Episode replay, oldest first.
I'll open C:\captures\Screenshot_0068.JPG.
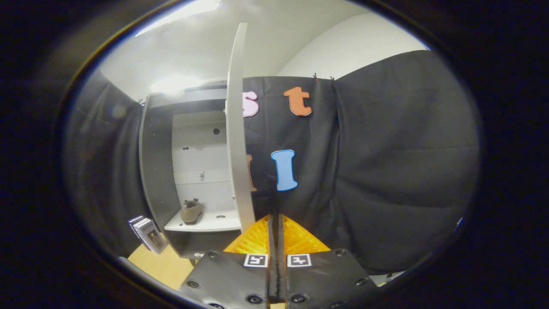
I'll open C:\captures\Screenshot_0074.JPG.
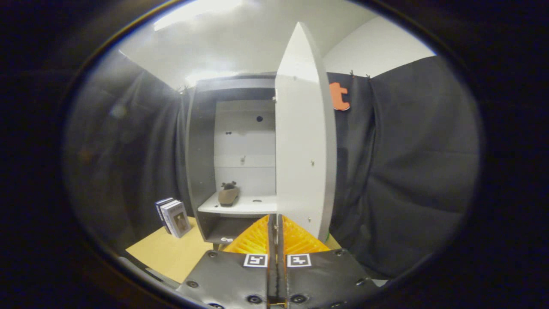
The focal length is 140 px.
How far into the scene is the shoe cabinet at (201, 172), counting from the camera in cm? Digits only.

56.1

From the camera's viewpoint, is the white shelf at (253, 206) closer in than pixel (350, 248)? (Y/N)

Y

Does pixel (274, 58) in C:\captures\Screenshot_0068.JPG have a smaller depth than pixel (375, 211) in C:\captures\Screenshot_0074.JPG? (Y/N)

N

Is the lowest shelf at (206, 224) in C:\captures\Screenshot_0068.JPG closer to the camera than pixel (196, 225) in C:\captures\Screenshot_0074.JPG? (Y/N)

Y

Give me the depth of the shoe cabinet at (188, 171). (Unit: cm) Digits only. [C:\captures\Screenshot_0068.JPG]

65.1

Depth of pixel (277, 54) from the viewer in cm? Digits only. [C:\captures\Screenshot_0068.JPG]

174.6

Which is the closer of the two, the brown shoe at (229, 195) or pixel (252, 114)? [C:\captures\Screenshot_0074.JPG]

brown shoe at (229, 195)

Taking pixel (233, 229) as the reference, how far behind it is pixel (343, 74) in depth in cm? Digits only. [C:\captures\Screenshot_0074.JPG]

24.7

